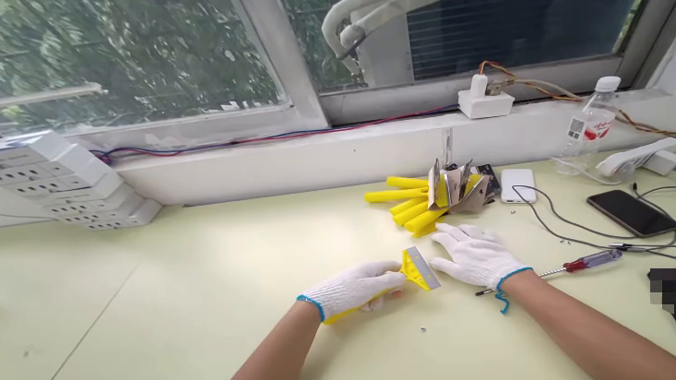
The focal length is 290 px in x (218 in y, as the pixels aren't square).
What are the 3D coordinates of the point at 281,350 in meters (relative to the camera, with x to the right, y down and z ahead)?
(-0.068, 0.238, 0.310)

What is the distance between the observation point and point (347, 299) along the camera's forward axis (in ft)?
1.134

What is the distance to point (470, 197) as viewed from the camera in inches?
21.31

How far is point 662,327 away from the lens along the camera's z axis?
0.249m

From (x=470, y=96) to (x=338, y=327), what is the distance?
24.66 inches

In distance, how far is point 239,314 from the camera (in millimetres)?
568

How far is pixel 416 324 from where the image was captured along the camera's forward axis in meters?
0.355

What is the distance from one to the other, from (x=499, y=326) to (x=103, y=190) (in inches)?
32.58

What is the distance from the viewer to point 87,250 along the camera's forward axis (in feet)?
2.593

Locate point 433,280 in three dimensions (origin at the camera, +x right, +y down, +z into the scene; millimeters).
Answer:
(133, 168, 380)

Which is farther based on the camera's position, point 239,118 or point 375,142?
point 239,118

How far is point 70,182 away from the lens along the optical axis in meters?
0.704

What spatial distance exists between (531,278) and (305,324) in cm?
30.2

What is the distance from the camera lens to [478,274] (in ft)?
1.201

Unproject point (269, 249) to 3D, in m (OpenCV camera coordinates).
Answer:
(-0.158, 0.184, 0.713)

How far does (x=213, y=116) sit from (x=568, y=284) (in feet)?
2.613

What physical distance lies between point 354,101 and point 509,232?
1.638ft

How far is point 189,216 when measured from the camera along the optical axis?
2.671 ft

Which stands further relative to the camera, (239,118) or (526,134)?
(239,118)

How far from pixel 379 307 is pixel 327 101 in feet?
1.902
